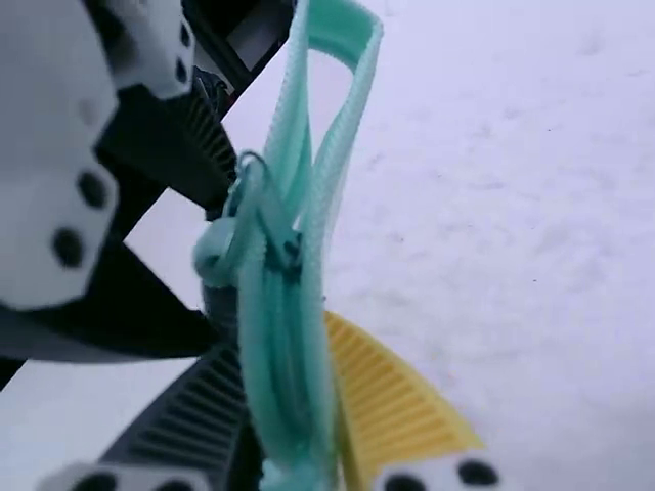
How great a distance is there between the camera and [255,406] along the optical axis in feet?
0.313

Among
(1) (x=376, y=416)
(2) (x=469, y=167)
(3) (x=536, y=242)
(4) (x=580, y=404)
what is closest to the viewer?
(1) (x=376, y=416)

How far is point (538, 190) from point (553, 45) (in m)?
0.131

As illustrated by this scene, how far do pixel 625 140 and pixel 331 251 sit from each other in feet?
0.570

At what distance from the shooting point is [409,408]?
96 mm

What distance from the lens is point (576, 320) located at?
0.195 metres

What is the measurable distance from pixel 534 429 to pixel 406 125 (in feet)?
0.758

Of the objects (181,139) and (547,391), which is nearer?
(181,139)

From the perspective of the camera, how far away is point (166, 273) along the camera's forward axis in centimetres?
38.8

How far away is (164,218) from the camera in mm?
457

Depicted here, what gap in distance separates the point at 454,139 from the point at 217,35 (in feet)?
5.318

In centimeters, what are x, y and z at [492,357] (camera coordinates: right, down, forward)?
(7.3, 4.9, 20.4)

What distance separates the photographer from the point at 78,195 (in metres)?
0.077

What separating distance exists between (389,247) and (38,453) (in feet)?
0.958

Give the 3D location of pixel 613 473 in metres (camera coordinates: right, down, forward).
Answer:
(0.098, 0.078, 0.158)

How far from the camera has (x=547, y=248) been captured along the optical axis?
0.732ft

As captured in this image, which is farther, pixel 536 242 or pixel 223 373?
pixel 536 242

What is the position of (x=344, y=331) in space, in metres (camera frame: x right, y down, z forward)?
(0.004, 0.023, 0.124)

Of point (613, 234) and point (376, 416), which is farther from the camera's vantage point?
point (613, 234)

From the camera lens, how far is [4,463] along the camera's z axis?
345mm

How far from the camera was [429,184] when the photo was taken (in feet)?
0.963

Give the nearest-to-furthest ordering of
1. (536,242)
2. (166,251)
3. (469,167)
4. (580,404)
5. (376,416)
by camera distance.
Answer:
(376,416), (580,404), (536,242), (469,167), (166,251)

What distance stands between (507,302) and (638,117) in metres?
0.125
